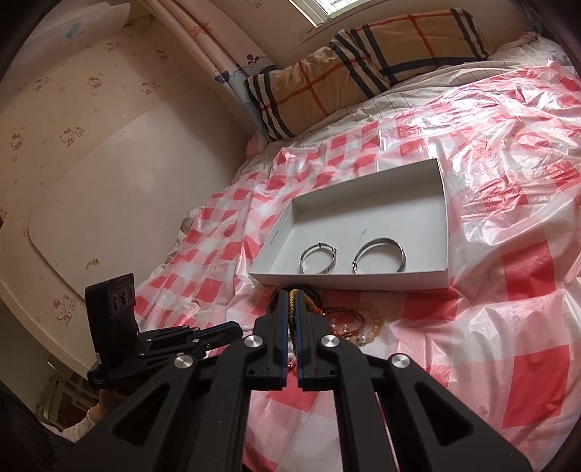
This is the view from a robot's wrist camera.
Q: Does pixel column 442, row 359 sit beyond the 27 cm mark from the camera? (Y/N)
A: N
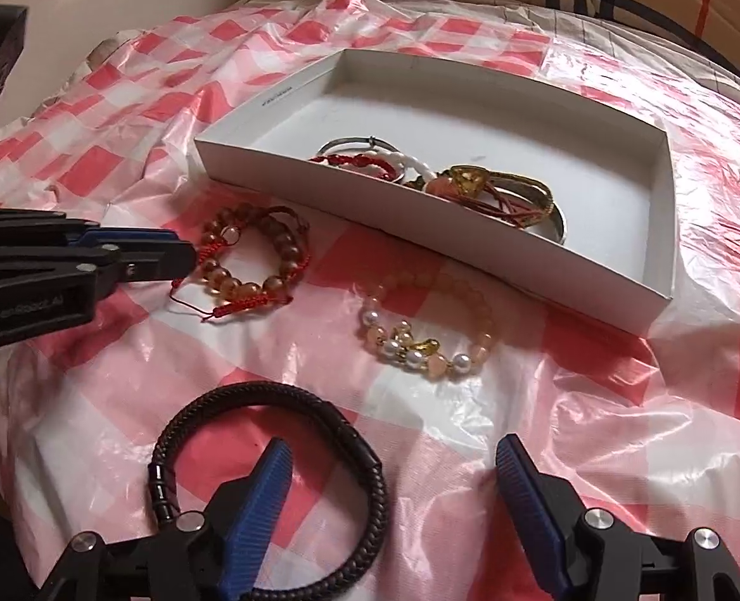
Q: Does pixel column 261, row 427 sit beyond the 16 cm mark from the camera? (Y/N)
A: N
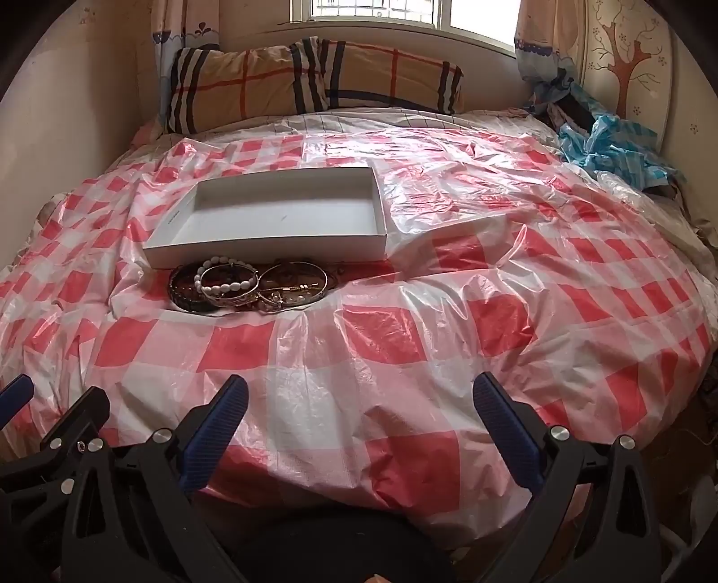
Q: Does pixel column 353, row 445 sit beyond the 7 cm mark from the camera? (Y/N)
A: Y
